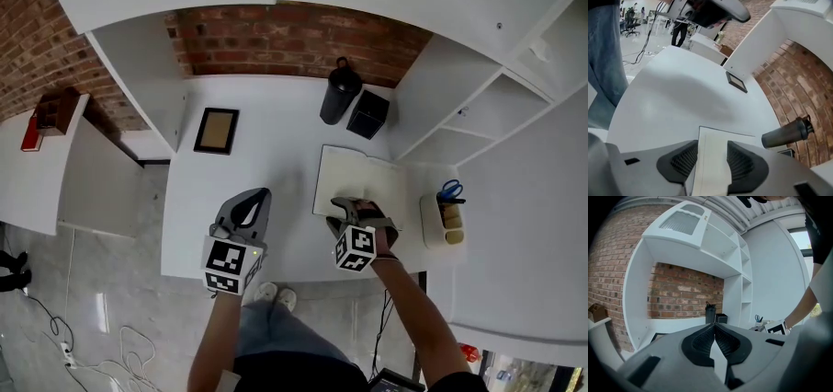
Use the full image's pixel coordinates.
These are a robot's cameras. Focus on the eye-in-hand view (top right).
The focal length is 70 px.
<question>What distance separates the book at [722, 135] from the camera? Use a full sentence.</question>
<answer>The camera is separated from the book at [722, 135] by 6.1 in.</answer>
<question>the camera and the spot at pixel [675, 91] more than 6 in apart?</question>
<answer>yes</answer>
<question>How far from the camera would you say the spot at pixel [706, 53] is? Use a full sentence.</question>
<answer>The depth of the spot at pixel [706, 53] is 35.5 in.</answer>
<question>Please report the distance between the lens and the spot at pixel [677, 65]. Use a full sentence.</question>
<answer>The spot at pixel [677, 65] sits 10.2 in from the camera.</answer>
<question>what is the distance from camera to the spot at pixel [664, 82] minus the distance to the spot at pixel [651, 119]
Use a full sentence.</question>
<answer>The camera's distance to the spot at pixel [664, 82] is greater than its distance to the spot at pixel [651, 119] by 2.7 in.</answer>
